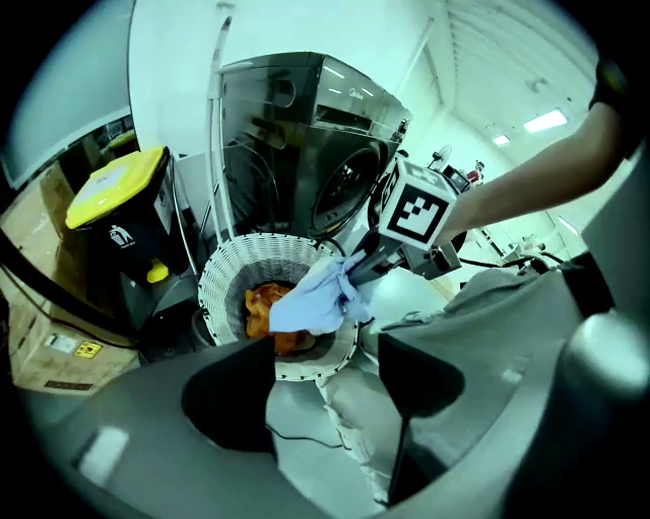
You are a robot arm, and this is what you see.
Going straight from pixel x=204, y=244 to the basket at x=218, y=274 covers 18.5 inches.
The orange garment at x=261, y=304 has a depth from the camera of 19.4 inches.
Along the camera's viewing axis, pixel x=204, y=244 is 27.1 inches out.
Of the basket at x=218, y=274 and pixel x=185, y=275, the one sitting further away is pixel x=185, y=275.
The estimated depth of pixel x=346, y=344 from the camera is 13.8 inches.
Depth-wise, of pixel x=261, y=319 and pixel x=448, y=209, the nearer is pixel x=448, y=209.
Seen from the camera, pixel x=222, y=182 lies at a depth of 15.1 inches.
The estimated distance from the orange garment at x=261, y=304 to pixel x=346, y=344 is 12.3 inches.
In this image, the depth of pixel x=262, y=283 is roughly 24.8 inches.
